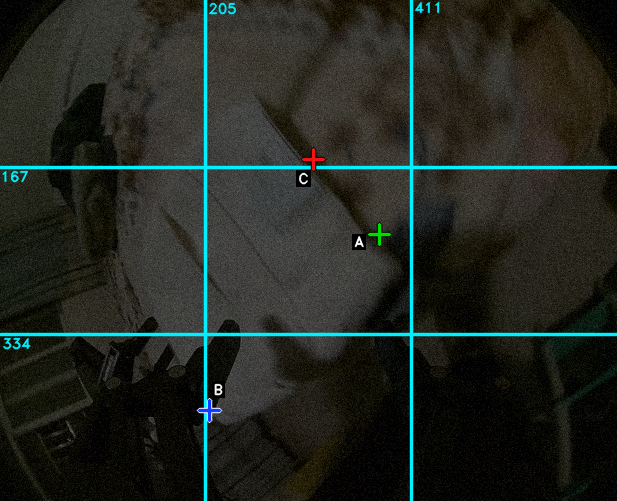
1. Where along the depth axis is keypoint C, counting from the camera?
5.5in
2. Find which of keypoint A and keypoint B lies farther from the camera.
keypoint A
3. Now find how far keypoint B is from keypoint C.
5.7in
